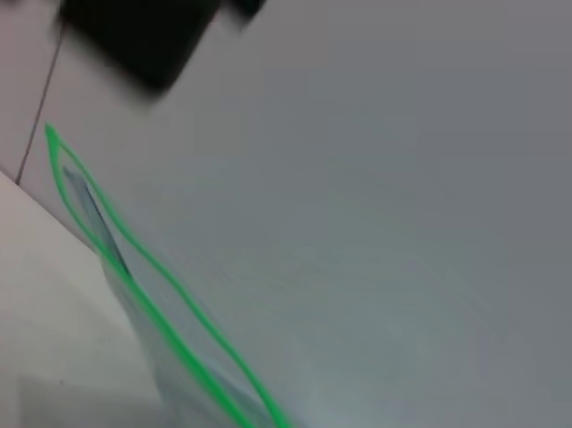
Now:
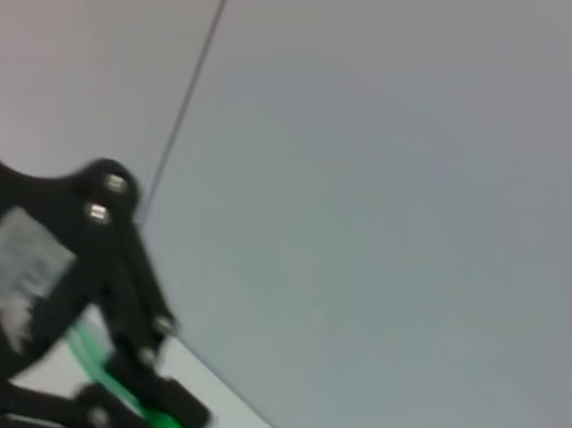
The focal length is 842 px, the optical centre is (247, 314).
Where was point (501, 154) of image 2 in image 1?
[418, 27]
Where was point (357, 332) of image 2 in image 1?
[271, 228]
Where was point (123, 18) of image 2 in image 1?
out of view
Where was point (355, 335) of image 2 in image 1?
[268, 232]
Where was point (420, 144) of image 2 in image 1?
[333, 20]
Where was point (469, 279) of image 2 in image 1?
[385, 166]
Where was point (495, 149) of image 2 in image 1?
[412, 23]
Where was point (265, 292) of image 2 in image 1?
[174, 190]
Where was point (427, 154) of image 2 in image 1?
[341, 30]
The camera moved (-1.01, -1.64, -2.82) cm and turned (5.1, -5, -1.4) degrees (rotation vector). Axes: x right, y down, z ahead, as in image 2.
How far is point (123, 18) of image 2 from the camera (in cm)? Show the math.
Same point in image 1: out of view, so can't triangulate
Depth by eye ≈ 67.1 cm
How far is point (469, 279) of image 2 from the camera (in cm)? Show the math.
Same point in image 1: (385, 166)
Lens distortion: small
With the camera's turn undone = (385, 166) rotated by (-5.1, 5, 1.4) degrees = (462, 245)
Shift in y = 245 - 279 = -34 px
Pixels from centre = 245 - 314 = -69 px
Depth = (focal length × move down - pixels from centre × move ahead) / shift = (842 × (-1.64) - (-69) × (-2.82)) / (-34) = (-1380.88 - 194.58) / (-34) = -1575.46 / (-34) = 46.3 cm
